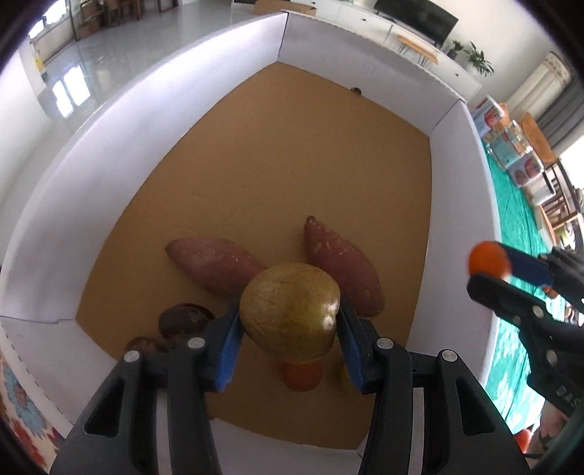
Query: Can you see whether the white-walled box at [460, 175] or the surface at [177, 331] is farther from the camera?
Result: the white-walled box at [460, 175]
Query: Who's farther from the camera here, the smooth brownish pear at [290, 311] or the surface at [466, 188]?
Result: the surface at [466, 188]
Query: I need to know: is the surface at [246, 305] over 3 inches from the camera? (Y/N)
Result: Y
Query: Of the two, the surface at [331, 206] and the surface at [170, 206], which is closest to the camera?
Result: the surface at [170, 206]
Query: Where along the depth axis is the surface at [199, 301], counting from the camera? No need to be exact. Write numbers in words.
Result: six inches
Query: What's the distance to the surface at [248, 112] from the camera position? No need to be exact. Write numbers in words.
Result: nine inches
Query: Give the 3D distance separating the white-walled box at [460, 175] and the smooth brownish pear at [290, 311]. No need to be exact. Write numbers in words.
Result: nine inches
